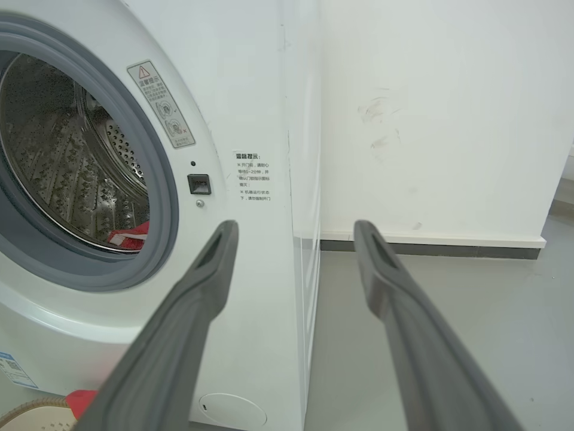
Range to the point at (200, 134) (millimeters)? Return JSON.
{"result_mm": 287}

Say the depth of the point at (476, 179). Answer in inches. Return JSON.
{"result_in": 32.4}

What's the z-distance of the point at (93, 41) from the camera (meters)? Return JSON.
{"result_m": 0.262}

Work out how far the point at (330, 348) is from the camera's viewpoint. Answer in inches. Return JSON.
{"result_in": 27.1}

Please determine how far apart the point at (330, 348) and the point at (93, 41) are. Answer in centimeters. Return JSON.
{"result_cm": 69.0}

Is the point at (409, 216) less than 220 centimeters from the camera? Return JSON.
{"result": true}

